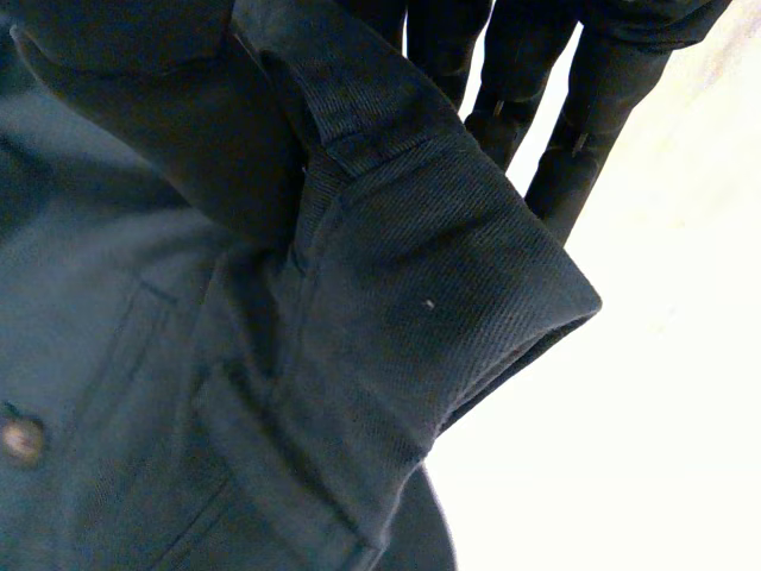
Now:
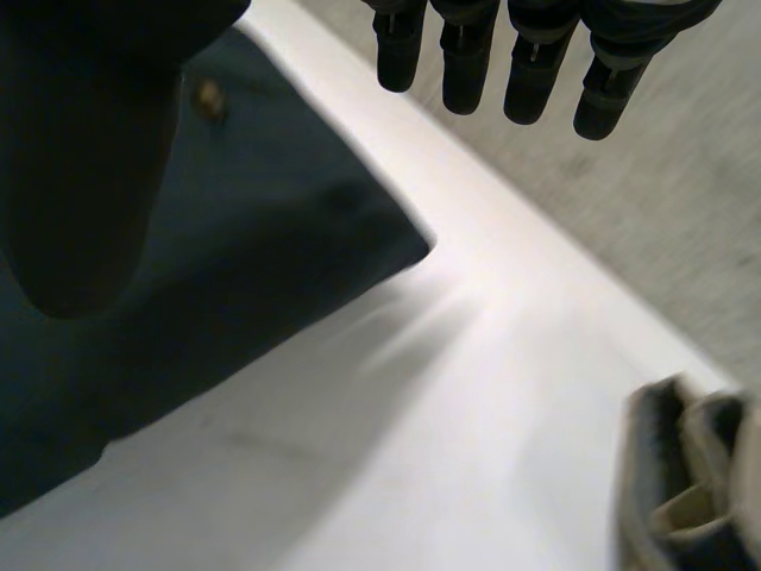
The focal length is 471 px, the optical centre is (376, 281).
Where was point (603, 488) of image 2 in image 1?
out of view
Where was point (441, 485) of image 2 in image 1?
out of view
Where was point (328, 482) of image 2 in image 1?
out of view
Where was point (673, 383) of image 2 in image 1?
out of view
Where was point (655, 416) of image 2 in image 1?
out of view
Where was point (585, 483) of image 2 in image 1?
out of view
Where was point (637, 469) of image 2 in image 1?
out of view
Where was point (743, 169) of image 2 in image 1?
out of view
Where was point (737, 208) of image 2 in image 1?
out of view
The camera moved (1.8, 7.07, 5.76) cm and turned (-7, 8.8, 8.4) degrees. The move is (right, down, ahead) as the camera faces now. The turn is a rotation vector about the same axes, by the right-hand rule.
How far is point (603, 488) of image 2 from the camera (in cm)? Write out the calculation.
In image 1: out of view, so can't triangulate
Depth ≈ 26.4 cm
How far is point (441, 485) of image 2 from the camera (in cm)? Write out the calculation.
In image 1: out of view, so can't triangulate
Depth ≈ 20.7 cm
